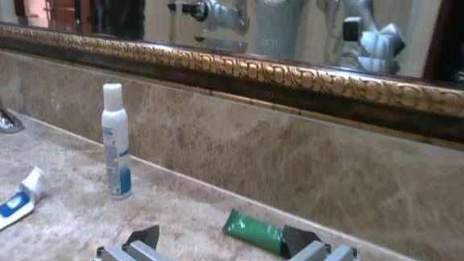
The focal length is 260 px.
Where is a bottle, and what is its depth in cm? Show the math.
Pixel: (117, 141)
Edge pixels: (103, 141), (128, 139)
Span in pixels = √((128 − 103)² + (141 − 139)²) = 25 px
True span ≈ 3.7 cm
Depth = focal length × true span ÷ span in pixels = 260 × 3.7 ÷ 25 = 38.5 cm
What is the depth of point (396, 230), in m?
0.36
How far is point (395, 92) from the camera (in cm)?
29.0
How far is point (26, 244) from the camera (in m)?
0.34
